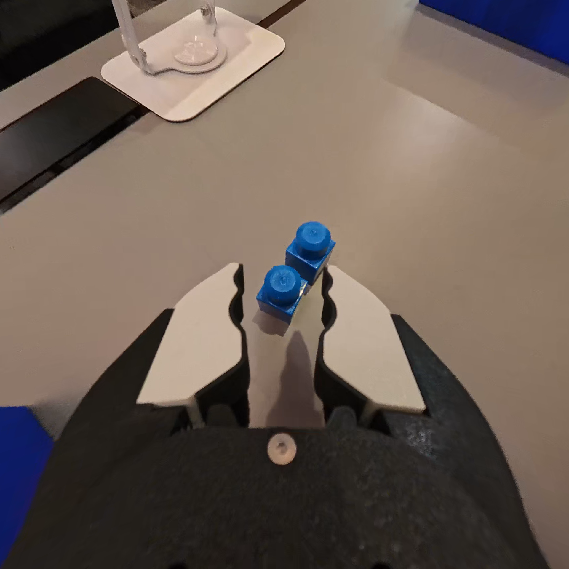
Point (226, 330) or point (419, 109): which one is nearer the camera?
point (226, 330)

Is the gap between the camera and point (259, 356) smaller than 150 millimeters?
no

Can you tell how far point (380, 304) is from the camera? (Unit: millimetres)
97

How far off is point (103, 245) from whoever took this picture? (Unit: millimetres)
238

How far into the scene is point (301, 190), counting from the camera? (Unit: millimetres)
266

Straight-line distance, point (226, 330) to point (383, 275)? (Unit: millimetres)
191

